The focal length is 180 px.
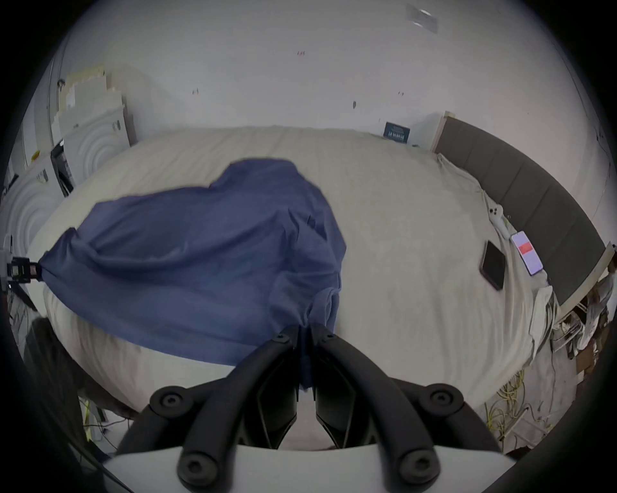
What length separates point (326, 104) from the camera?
2.731ft

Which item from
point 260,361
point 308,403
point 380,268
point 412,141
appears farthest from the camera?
point 412,141

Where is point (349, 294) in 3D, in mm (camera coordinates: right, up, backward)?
(52, -60, -224)

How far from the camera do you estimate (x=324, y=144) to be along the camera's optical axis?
605 millimetres

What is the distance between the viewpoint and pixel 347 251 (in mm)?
269

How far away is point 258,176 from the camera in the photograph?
1.172ft

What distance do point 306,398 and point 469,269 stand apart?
0.363 metres

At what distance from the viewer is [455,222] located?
1.189 feet

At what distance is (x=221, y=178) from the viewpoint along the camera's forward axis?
34.2 cm

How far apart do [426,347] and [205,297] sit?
0.278 metres

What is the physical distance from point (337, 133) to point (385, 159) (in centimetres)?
36.4

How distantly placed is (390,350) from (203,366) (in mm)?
209

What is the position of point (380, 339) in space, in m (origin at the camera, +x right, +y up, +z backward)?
(0.084, -0.108, -0.186)

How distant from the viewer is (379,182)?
43.2 centimetres

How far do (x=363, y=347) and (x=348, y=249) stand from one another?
143 mm

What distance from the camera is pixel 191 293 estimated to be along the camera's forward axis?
0.186 meters

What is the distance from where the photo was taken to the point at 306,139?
2.125 ft

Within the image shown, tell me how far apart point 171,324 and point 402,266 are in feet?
1.064

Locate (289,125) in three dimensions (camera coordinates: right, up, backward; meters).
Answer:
(-0.112, 0.717, -0.921)

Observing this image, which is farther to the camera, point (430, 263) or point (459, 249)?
point (459, 249)

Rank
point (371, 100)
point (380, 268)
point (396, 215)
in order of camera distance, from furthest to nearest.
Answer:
1. point (371, 100)
2. point (396, 215)
3. point (380, 268)

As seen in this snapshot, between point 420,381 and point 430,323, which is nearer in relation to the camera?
point 420,381

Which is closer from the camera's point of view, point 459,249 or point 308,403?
point 308,403
